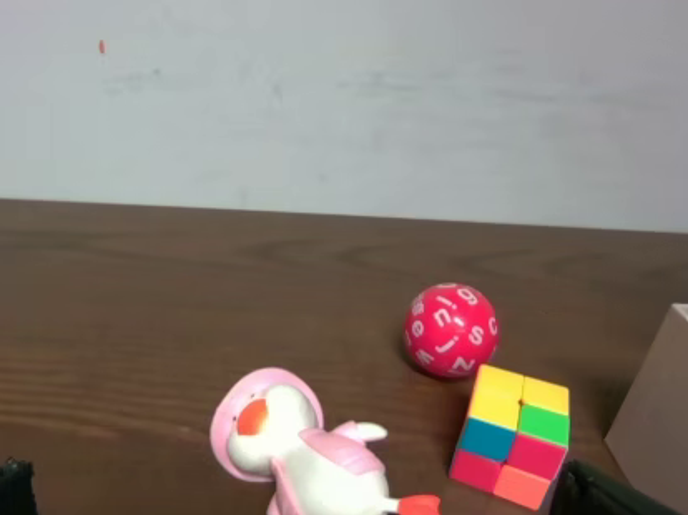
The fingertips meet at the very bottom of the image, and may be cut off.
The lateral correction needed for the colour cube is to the right.
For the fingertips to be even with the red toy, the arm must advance nine inches.
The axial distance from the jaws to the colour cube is six inches.
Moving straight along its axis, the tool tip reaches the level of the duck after four inches.
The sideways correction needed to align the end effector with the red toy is four inches to the right.
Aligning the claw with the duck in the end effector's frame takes one inch to the right and five inches down.
